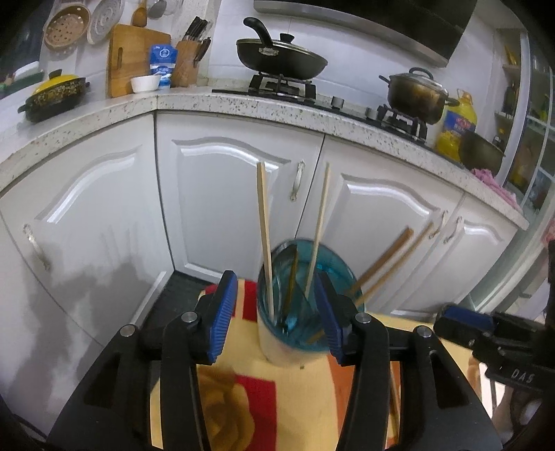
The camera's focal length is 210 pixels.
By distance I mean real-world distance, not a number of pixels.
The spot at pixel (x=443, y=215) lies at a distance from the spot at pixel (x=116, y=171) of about 87.6 cm.
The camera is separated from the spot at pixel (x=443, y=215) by 47.7 cm.
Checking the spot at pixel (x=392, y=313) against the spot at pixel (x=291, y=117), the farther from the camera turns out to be the spot at pixel (x=392, y=313).
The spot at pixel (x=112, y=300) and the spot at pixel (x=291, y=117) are 66.1 cm apart.
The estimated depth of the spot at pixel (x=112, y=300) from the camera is 44.9 cm.
